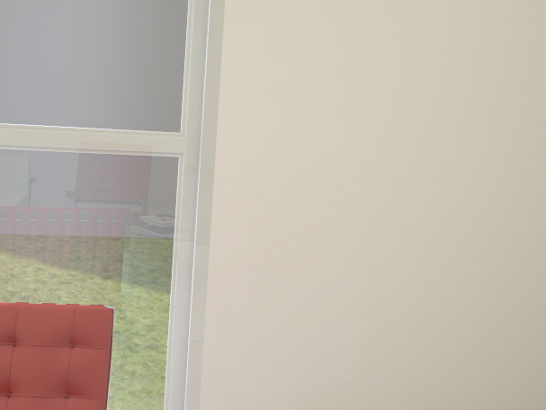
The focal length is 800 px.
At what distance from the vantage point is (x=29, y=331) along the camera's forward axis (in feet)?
7.84

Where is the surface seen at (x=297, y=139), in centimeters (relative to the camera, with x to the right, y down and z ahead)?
(10, -27, 326)

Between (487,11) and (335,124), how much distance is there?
82 cm

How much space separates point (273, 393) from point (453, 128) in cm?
134

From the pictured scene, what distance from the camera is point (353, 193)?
131 inches

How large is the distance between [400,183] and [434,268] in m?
0.40

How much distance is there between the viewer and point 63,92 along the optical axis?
3.17 m

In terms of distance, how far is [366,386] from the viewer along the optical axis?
3.48 m

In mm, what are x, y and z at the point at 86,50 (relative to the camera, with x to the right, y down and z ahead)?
(-736, -610, 3155)

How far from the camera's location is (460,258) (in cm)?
345

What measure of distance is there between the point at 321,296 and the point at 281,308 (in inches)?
6.9

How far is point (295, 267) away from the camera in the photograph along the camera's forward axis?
11.0 feet

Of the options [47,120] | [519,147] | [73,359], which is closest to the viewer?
[73,359]

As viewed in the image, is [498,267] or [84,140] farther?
[498,267]

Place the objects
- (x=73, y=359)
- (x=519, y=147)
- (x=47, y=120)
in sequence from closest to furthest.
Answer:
(x=73, y=359) < (x=47, y=120) < (x=519, y=147)

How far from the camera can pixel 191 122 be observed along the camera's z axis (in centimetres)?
325

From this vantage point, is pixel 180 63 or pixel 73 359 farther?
pixel 180 63

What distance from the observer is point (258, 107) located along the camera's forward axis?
127 inches

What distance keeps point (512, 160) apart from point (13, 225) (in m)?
2.08

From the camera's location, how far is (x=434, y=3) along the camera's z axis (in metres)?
3.26

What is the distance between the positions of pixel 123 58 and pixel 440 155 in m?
1.37

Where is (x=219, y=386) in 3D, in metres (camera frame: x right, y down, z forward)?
(-0.21, 0.73, 3.38)

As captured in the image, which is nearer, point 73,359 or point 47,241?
point 73,359
